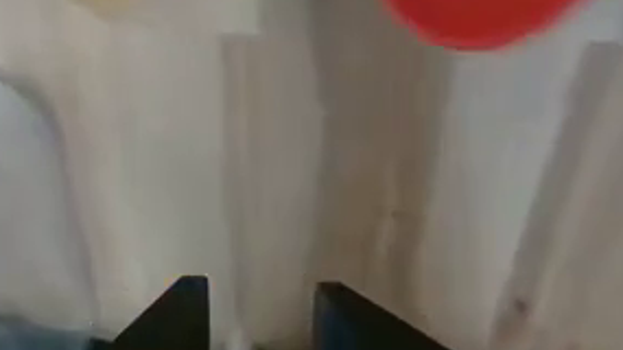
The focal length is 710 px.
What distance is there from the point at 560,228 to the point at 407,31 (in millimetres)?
86

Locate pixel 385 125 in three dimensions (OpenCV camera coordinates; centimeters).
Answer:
(2.2, -1.5, 22.6)

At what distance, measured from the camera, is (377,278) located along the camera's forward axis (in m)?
0.27

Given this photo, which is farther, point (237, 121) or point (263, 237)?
point (263, 237)

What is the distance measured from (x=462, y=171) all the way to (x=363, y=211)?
36mm

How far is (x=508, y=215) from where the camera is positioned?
241mm

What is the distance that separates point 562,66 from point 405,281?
9.9 cm

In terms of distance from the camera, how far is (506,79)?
210 mm

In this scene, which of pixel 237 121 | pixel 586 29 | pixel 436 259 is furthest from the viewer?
pixel 436 259

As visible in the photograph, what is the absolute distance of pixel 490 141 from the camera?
0.734 ft

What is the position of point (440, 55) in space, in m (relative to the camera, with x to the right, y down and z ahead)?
(0.035, -0.033, 0.208)

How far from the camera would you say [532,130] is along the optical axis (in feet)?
0.72

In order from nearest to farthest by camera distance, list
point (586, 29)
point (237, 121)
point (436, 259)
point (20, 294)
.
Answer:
point (586, 29) → point (237, 121) → point (436, 259) → point (20, 294)

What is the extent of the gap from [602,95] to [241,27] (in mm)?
102

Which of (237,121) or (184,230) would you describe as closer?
(237,121)

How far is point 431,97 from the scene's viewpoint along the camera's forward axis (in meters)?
0.22

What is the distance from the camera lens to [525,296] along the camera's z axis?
0.860 ft

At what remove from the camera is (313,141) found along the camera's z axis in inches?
9.21

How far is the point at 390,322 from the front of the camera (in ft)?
0.30

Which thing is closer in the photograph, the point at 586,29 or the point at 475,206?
the point at 586,29

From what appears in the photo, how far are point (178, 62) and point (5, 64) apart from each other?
64mm

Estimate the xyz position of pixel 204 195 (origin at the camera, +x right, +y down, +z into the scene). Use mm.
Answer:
(-40, 8, 257)

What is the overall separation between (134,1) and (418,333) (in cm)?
15.6
